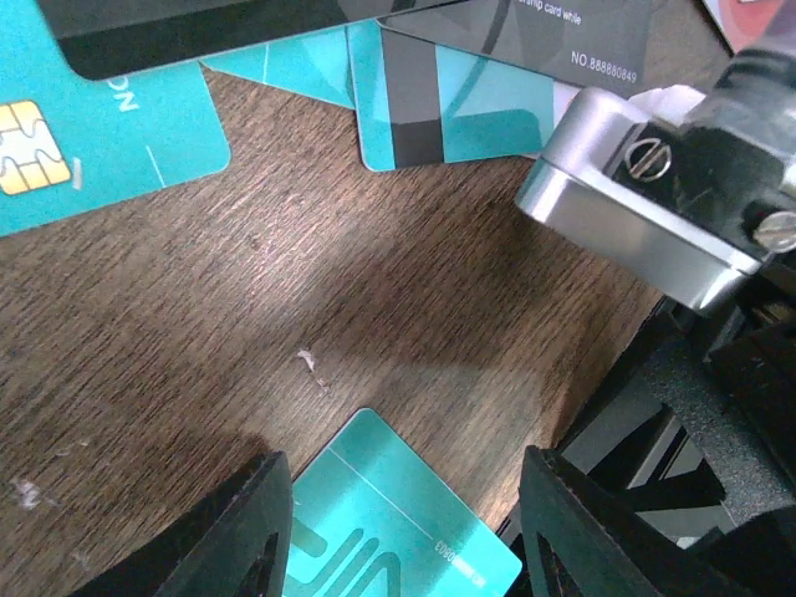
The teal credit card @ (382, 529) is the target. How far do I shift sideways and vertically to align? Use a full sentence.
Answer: The gripper is lined up with the teal credit card @ (382, 529) once it moves 0.6 cm to the left and 2.6 cm down.
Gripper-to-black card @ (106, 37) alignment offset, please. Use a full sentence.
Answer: The planar move that aligns the end effector with the black card @ (106, 37) is 4.2 cm to the left and 7.7 cm up.
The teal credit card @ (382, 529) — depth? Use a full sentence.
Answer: Looking through the camera, the teal credit card @ (382, 529) is about 11.6 cm away.
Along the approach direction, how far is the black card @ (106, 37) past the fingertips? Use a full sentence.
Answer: Projected onto the approach axis, the distance from the fingertips to the black card @ (106, 37) comes to 0.5 cm.
